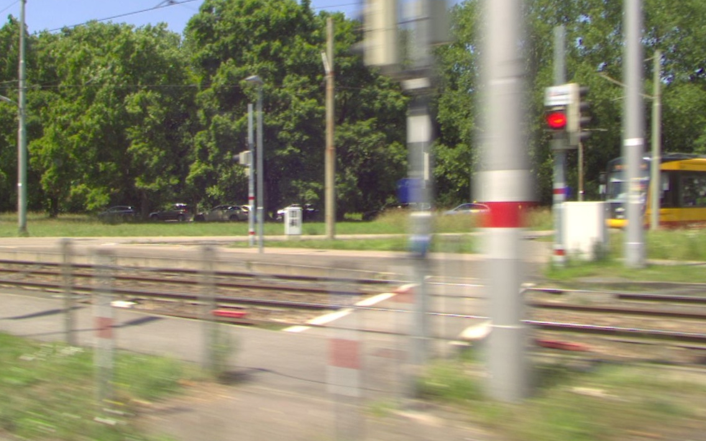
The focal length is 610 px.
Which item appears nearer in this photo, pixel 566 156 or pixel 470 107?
pixel 470 107

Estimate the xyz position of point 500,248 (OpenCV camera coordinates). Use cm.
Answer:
(96, 17, 419)

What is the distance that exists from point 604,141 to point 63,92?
46497 mm

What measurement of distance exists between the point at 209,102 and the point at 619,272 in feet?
103

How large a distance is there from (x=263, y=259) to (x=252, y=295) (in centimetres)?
368

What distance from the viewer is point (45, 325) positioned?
254 inches

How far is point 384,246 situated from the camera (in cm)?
1855

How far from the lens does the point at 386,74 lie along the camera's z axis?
4.97 meters

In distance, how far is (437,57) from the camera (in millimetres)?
5272

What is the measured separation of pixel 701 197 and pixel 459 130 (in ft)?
107

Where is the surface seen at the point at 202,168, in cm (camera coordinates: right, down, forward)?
(-1036, -341, 4101)

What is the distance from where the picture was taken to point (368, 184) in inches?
1790

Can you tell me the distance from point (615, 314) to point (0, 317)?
795 centimetres

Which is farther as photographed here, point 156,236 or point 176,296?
point 156,236

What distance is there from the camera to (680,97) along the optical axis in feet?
198

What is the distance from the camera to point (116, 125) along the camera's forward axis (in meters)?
39.3

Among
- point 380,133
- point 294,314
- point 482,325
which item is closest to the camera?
point 482,325

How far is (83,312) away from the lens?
728 cm

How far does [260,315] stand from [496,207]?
5.33 m

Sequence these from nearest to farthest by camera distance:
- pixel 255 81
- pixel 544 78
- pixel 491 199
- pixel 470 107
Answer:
pixel 491 199 → pixel 255 81 → pixel 544 78 → pixel 470 107

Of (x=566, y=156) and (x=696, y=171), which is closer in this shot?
(x=696, y=171)

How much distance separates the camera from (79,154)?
40.6 m

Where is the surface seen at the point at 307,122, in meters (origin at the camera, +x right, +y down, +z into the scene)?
(-2.89, -5.96, 38.33)
